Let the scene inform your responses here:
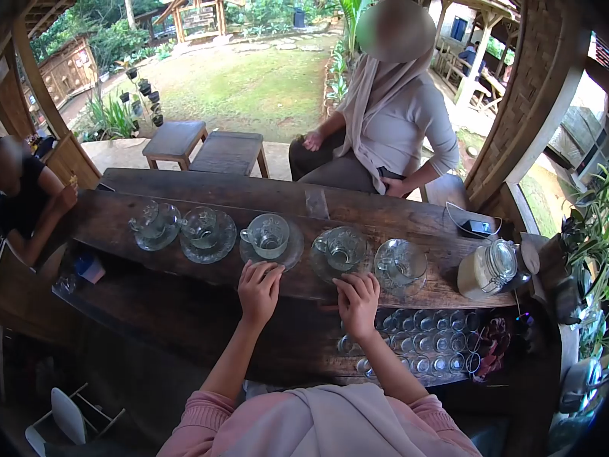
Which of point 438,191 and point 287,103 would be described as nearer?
point 438,191

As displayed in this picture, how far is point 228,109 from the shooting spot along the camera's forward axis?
2.997m

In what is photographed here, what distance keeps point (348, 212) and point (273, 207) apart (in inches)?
9.84

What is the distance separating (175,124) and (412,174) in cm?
135.5

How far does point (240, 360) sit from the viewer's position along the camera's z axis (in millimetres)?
396

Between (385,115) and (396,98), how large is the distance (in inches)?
2.86

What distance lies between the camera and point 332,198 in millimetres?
796

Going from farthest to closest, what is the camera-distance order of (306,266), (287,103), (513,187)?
(287,103) → (513,187) → (306,266)

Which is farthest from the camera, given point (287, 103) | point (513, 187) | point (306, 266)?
point (287, 103)

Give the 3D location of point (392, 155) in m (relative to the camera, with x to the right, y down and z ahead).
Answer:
(0.324, -0.265, 0.785)

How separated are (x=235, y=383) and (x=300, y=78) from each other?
4.491 metres

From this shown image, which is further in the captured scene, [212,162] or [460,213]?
[212,162]

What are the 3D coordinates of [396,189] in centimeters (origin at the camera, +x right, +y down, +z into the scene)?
(34.1, -14.3, 81.2)

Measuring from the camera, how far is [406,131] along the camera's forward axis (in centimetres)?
69.3

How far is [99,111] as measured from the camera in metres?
2.459

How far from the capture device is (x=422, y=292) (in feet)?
1.616

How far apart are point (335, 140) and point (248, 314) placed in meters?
0.796

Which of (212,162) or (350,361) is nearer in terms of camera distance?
(350,361)

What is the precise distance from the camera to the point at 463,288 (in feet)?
1.499

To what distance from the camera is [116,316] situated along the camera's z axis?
1.659 ft

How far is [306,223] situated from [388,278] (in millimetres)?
232

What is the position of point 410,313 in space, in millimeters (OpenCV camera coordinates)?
(311, 248, 603)

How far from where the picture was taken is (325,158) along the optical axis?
100.9 cm
